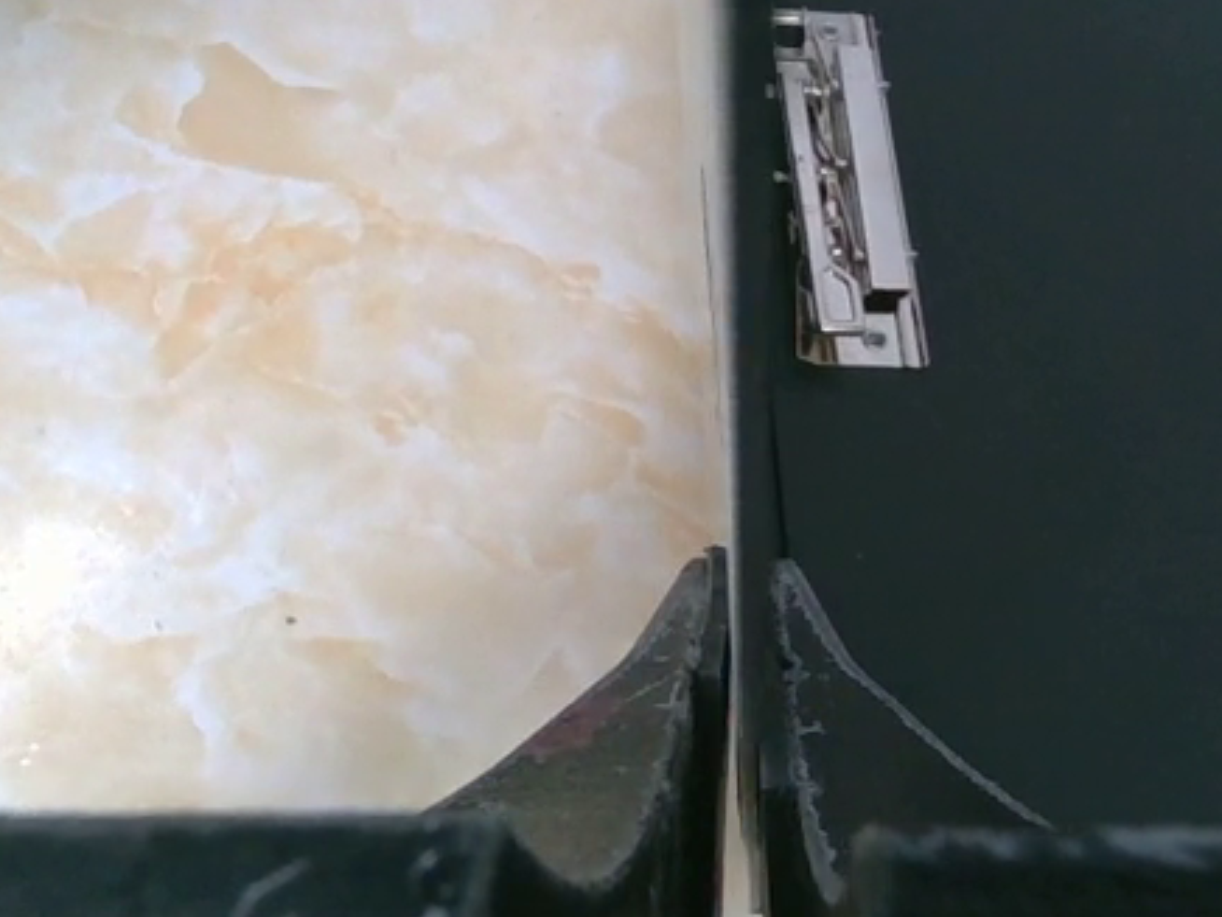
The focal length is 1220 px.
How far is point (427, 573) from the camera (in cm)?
23.0
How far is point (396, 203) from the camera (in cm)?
26.0
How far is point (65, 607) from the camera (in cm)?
21.4
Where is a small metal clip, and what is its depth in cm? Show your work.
Position in the image: (845, 192)
Endpoints: (795, 193), (901, 184)
Span in pixels = √((901 − 795)² + (193 − 184)²) = 106 px
Actual span ≈ 2.6 cm
Depth = focal length × actual span ÷ span in pixels = 1220 × 2.6 ÷ 106 = 29.9 cm
